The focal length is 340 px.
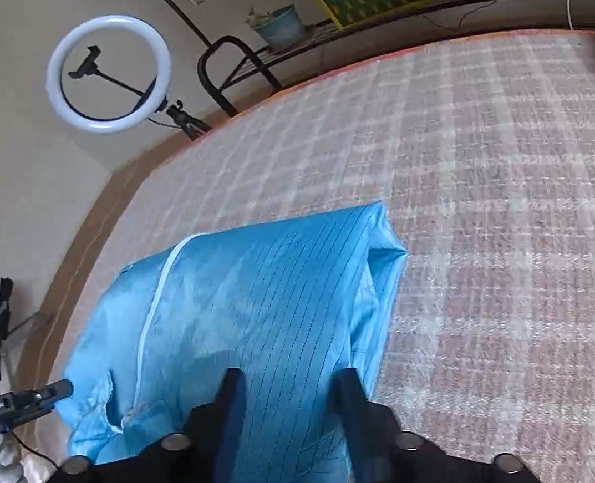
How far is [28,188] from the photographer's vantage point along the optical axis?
211.7 cm

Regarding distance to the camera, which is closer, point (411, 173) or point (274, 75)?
point (411, 173)

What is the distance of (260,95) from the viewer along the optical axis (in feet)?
5.09

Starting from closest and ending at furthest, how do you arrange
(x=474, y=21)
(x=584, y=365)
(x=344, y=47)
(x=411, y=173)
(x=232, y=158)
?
1. (x=584, y=365)
2. (x=411, y=173)
3. (x=232, y=158)
4. (x=474, y=21)
5. (x=344, y=47)

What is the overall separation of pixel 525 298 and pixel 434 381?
0.215 ft

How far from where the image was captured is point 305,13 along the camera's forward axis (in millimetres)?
1022

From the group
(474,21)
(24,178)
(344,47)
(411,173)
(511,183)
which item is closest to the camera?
(511,183)

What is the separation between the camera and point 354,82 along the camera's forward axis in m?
0.39

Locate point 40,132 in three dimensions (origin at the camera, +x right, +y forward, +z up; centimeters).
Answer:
(-212.8, 219.2, 101.3)

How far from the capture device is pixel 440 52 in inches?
13.15

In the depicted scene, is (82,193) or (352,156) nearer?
(352,156)

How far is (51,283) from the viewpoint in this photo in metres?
2.21

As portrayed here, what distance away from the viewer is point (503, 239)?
17.6 centimetres

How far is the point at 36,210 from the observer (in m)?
2.17

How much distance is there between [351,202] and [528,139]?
149 mm

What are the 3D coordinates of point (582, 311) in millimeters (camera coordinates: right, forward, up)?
(143, 125, -28)

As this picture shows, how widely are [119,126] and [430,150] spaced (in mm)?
606

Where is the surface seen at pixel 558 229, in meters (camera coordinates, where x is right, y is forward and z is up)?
(0.149, 0.156, 0.013)

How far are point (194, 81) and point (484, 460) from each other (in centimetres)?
203.1

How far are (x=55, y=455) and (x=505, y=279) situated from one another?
25.14 inches

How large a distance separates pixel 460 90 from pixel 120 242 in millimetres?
599

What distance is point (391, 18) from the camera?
756 millimetres

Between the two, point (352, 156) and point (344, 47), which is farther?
point (344, 47)
